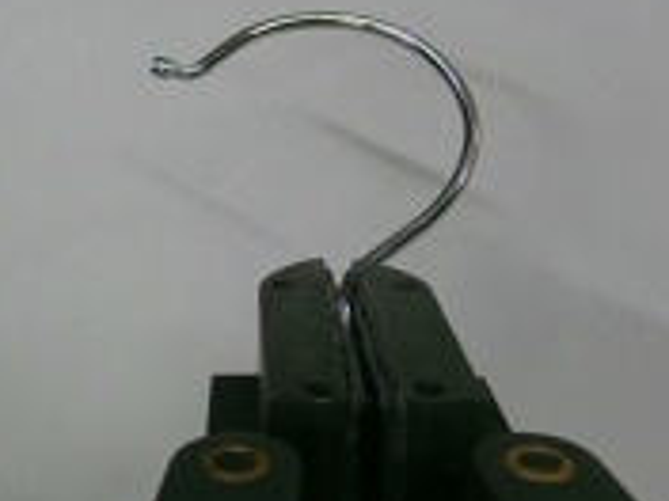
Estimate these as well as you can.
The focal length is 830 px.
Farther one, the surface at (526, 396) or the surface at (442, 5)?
The surface at (442, 5)
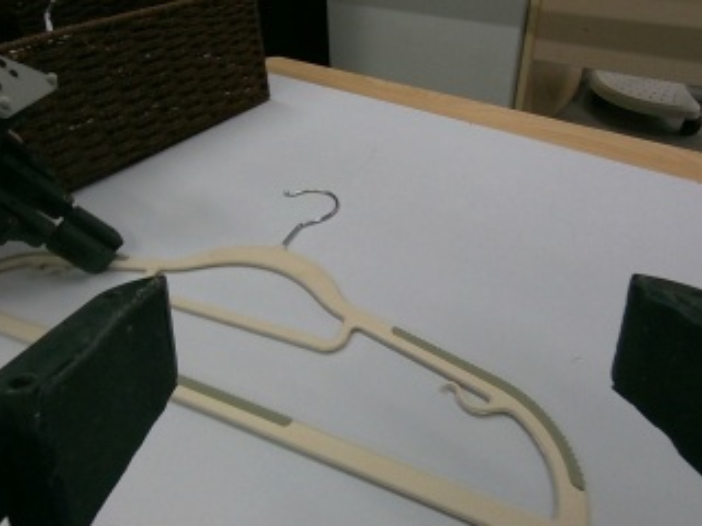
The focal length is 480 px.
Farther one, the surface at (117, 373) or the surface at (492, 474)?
The surface at (492, 474)
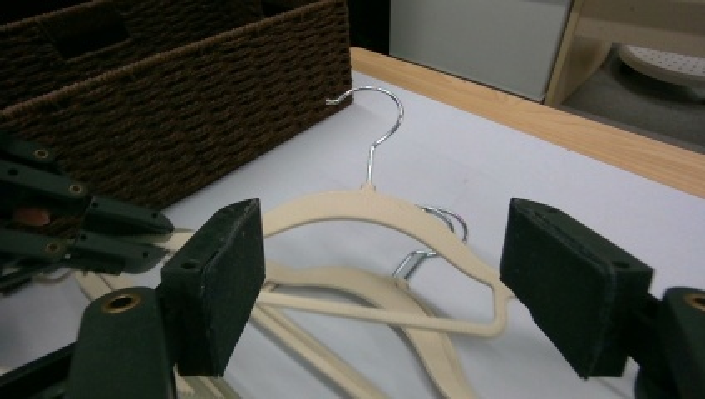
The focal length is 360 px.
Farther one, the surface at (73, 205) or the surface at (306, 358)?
The surface at (306, 358)
